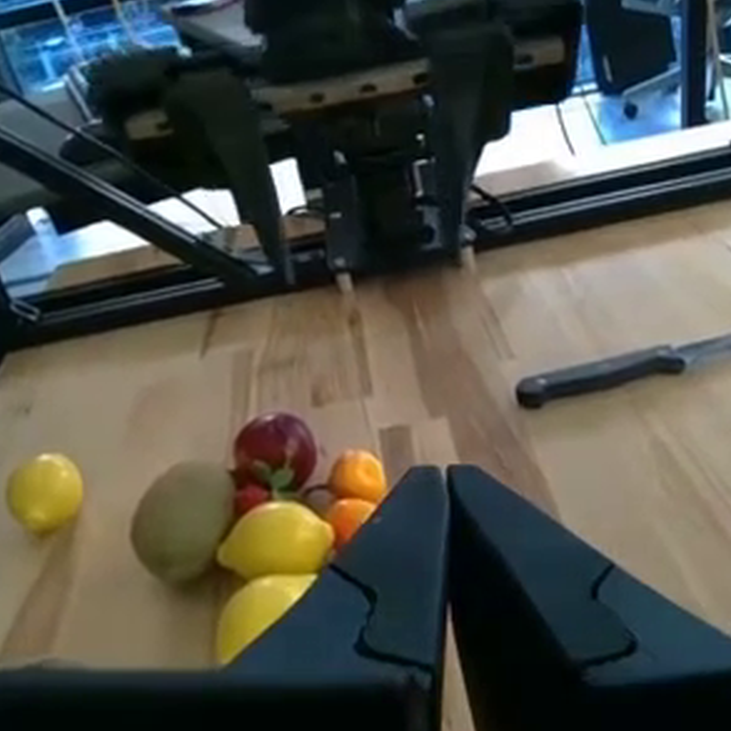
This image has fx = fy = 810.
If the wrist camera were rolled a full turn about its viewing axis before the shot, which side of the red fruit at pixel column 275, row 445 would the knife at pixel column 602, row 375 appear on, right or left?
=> Right.
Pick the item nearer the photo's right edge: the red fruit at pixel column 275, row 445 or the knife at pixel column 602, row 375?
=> The knife.
